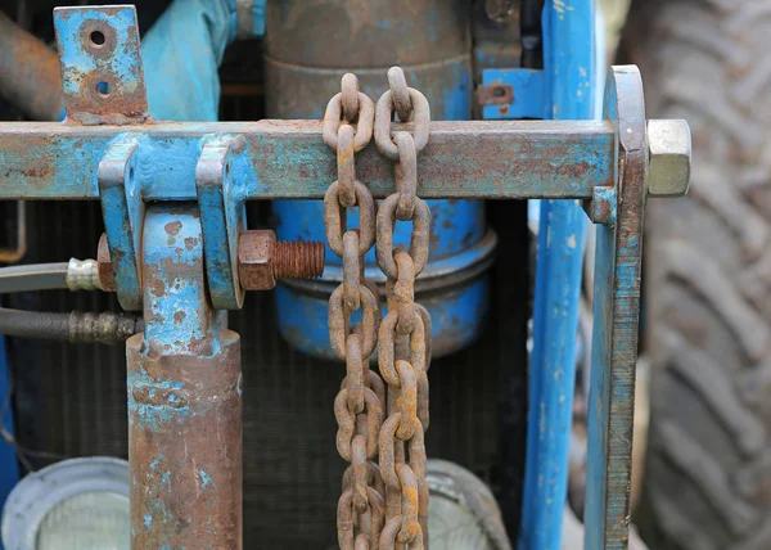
sensor-to-threaded bolt distance: 836 mm.
depth reading for the metal plate with holes: 836 mm.
the rusty screw seen at (275, 260) distance from lens: 836 mm.
the hex nut seen at (668, 157) camera depth: 822 mm.
the spot at (766, 303) vs the spot at (161, 310) nearer: The spot at (161, 310).
depth to the spot at (460, 445): 1249 mm.
